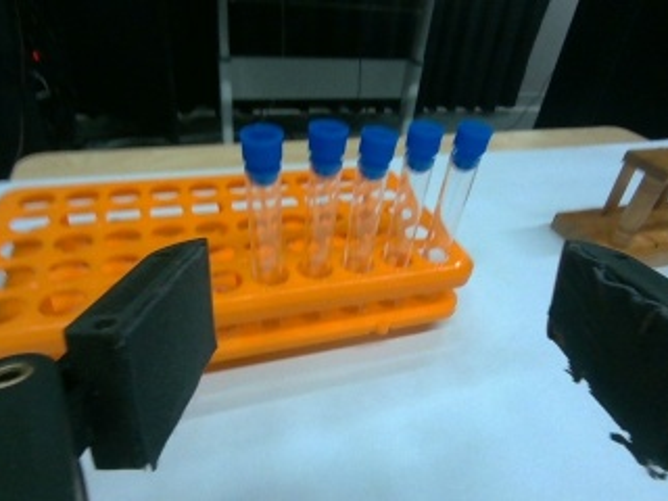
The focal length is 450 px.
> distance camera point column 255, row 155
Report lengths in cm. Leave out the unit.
16.9
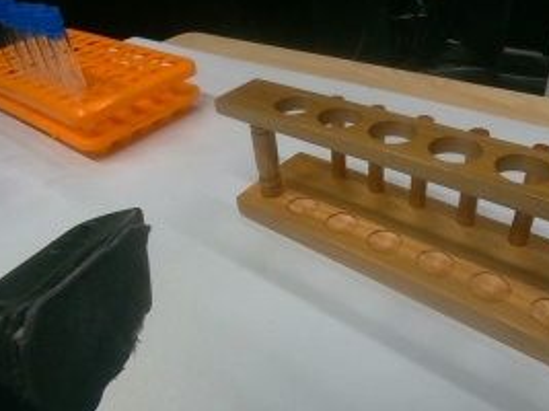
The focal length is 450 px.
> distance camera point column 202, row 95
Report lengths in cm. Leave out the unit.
47.5
